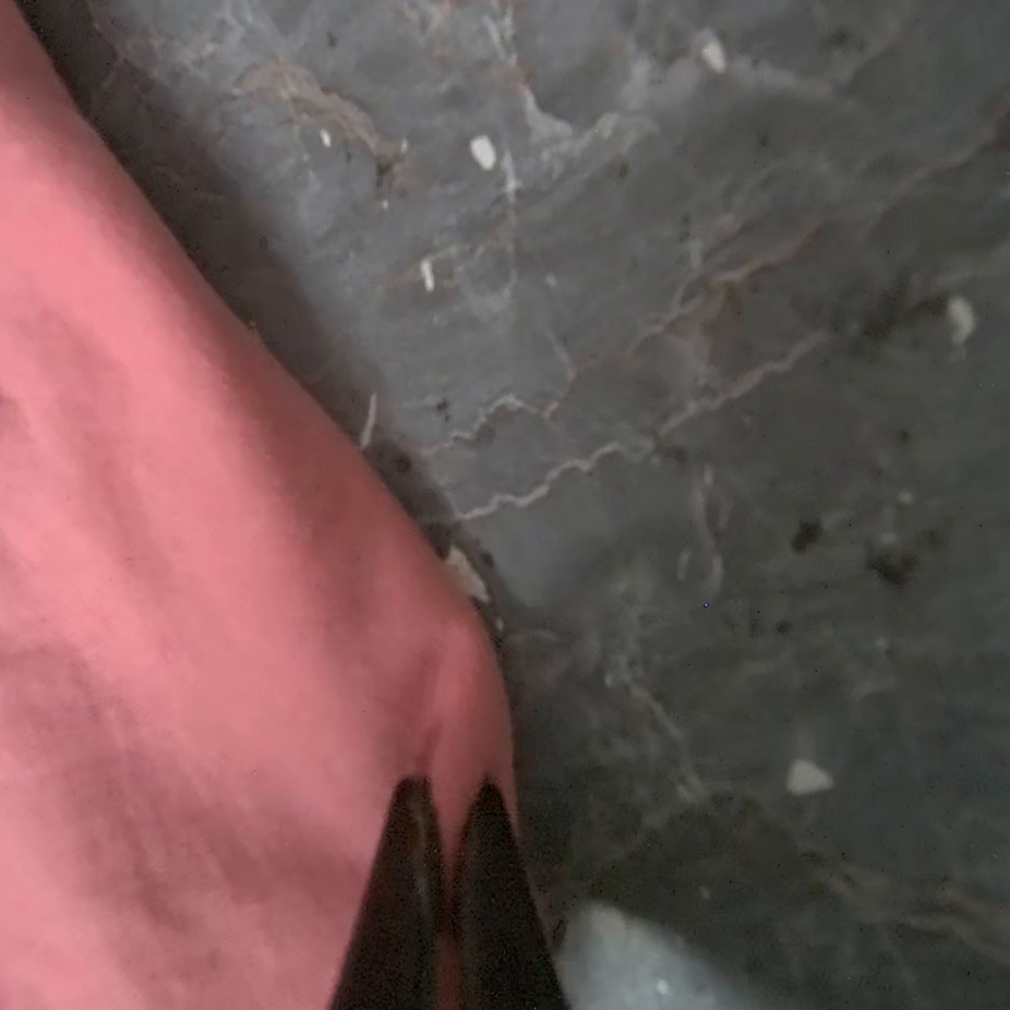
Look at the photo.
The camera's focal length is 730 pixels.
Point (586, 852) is 0.000 m above the floor.
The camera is 0.086 m above the floor.
